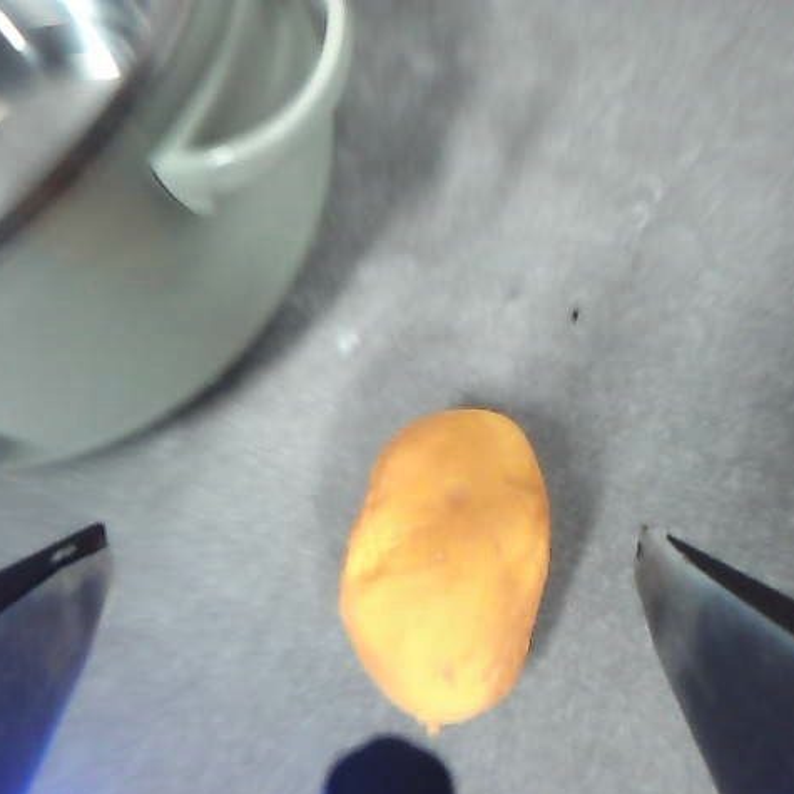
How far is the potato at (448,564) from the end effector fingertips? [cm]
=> 7.7 centimeters
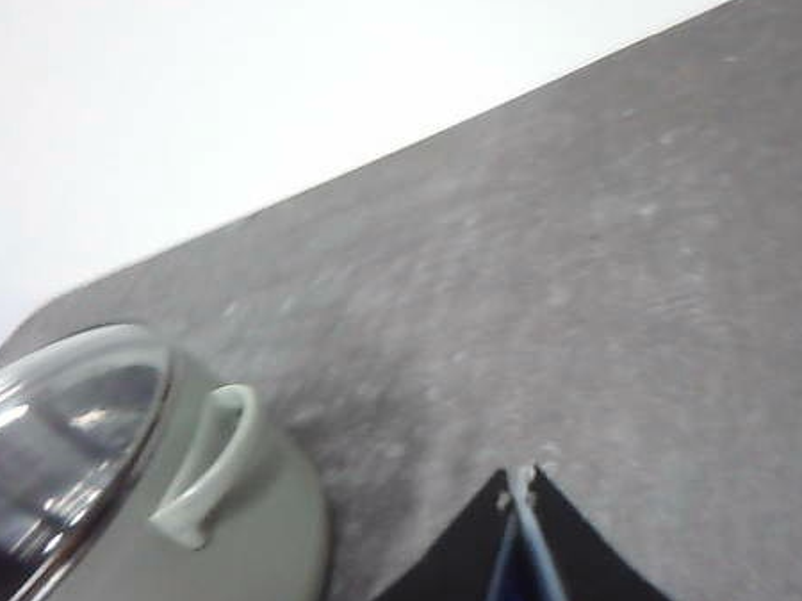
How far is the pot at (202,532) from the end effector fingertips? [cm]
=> 24.0 centimeters
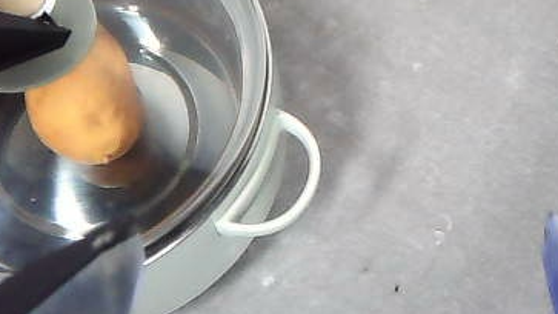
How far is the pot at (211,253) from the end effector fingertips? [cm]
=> 26.4 centimeters
